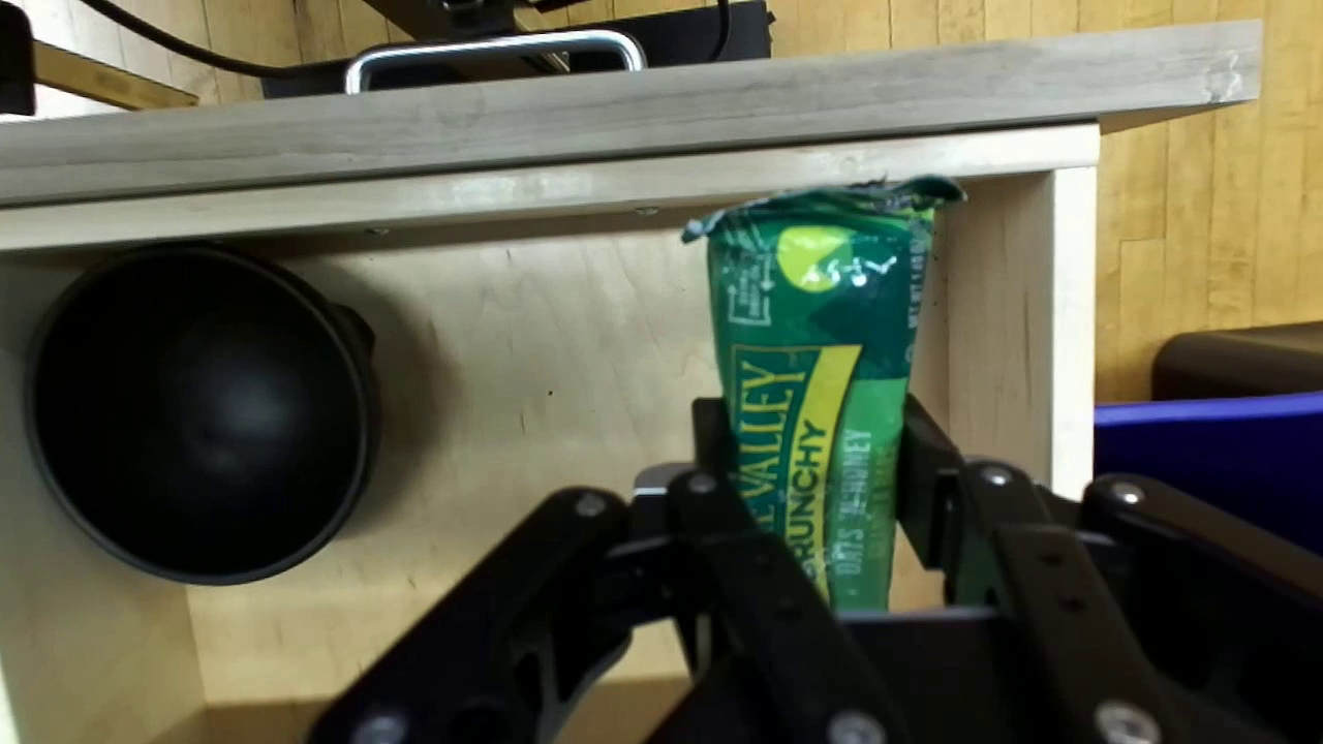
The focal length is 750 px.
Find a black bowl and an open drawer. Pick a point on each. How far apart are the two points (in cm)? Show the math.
Black bowl: pixel (197, 413), depth ≈ 30.9 cm
Open drawer: pixel (537, 413), depth ≈ 32.4 cm
Gap in the image plane ≈ 13.7 cm
Depth gap = 32.4 - 30.9 = 1.5 cm
Distance = √(gap in the image plane² + depth gap²) = √(13.7² + 1.5²) = 13.8 cm
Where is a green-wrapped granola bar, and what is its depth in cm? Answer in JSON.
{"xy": [817, 403], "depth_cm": 14.2}
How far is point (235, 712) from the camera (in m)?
0.35
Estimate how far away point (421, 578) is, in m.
0.34
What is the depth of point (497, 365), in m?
0.32
